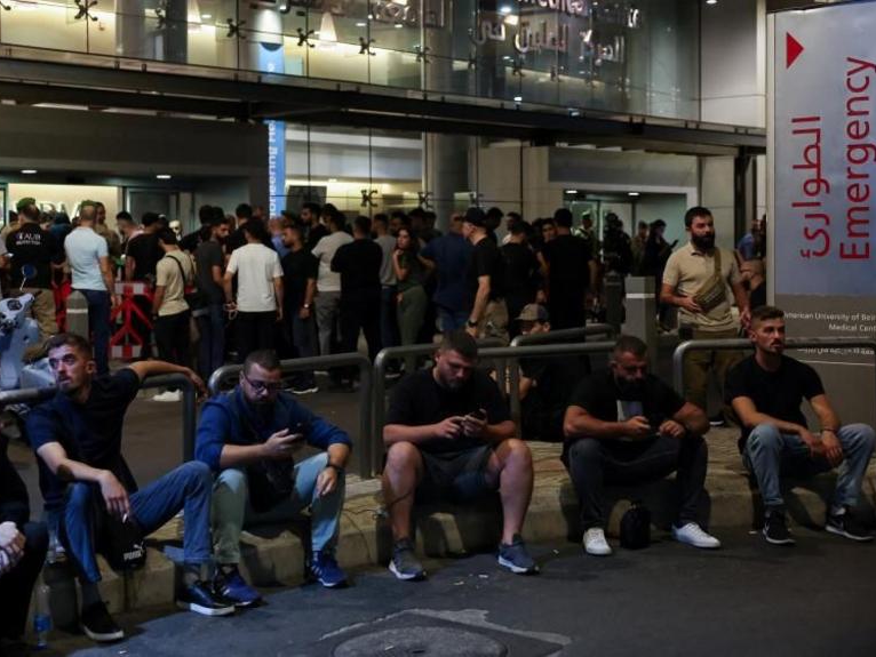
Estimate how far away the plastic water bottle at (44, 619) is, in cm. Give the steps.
Endpoints: (39, 582), (44, 647)
True span: about 30.3 cm
Apparent span = sqrt((44 - 39)^2 + (647 - 582)^2) = 65 px
Focal length: about 1490 px
Depth = focal length * true span / apparent span = 1490 * 30.3 / 65 = 694.6 cm
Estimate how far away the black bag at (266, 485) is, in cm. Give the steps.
Endpoints: (267, 459), (267, 512)
True span: about 28.1 cm
Apparent span = 512 - 459 = 53 px
Depth = focal length * true span / apparent span = 1490 * 28.1 / 53 = 790.0 cm
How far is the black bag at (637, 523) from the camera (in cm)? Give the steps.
Endpoints: (634, 502), (634, 550)
True span: about 28.6 cm
Apparent span = 550 - 502 = 48 px
Depth = focal length * true span / apparent span = 1490 * 28.6 / 48 = 887.8 cm
